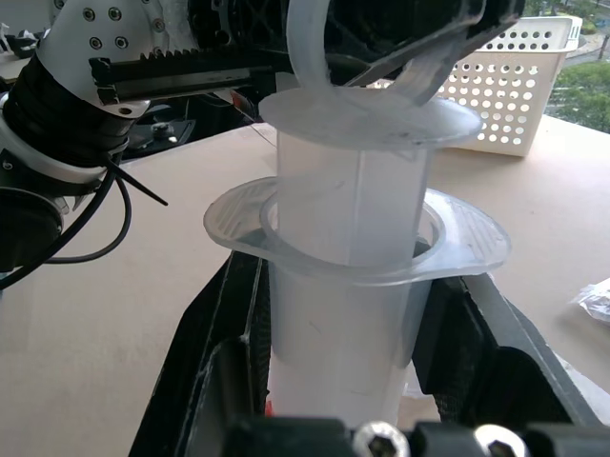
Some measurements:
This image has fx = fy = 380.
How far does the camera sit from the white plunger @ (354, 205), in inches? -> 2.5in, roughly.
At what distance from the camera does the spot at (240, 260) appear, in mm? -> 80mm, roughly.
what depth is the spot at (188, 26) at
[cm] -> The spot at (188, 26) sits about 17.4cm away.
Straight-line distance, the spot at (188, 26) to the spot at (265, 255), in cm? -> My estimate is 14.9cm.
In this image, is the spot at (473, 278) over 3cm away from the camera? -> yes
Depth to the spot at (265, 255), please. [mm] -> It's about 71mm away.
